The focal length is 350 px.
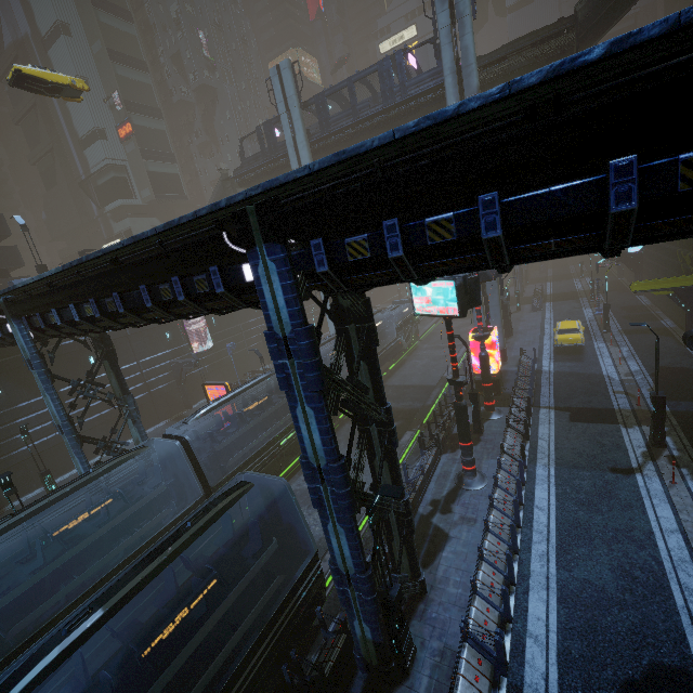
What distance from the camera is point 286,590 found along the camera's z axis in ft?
32.6

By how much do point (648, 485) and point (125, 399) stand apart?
22616mm

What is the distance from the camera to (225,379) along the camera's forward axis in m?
38.0

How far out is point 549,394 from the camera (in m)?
21.6

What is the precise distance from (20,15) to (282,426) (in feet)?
220

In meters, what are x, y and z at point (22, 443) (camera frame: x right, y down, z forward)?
(-21.85, 6.53, 23.34)

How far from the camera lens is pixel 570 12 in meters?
66.4

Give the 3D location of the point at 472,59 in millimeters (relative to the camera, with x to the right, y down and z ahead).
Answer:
(8237, -18772, 22625)

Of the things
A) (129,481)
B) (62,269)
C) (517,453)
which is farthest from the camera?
(517,453)

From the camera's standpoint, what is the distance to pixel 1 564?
11.5m

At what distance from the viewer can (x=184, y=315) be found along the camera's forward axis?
9367 millimetres

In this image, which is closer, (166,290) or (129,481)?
(166,290)

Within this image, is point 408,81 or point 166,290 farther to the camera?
point 408,81

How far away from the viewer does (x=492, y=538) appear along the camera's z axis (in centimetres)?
1183

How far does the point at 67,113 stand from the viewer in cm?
4756

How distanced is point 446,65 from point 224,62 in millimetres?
52727

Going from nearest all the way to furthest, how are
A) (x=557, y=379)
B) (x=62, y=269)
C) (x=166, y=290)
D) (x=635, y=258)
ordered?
1. (x=166, y=290)
2. (x=62, y=269)
3. (x=557, y=379)
4. (x=635, y=258)

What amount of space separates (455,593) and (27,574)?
1326cm

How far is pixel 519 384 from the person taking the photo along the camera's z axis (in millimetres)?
22188

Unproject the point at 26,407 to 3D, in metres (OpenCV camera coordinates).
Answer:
(-21.83, 4.17, 23.64)

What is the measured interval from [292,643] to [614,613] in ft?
29.7

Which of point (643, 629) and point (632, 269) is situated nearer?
point (643, 629)

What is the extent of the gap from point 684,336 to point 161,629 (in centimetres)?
2017
